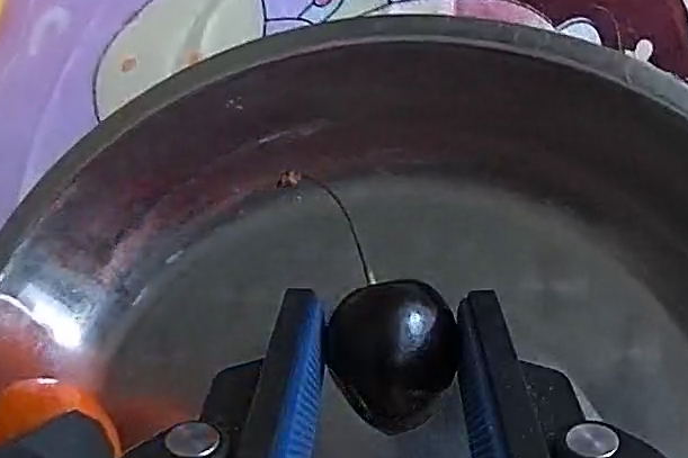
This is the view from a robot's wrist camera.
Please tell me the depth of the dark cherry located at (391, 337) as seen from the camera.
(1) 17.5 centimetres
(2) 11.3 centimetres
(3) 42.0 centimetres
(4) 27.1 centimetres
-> (2) 11.3 centimetres
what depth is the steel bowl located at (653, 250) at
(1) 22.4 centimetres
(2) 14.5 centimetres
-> (2) 14.5 centimetres
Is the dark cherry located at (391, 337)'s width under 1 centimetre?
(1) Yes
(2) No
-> (2) No
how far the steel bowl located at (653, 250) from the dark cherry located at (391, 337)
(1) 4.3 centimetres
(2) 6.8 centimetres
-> (2) 6.8 centimetres
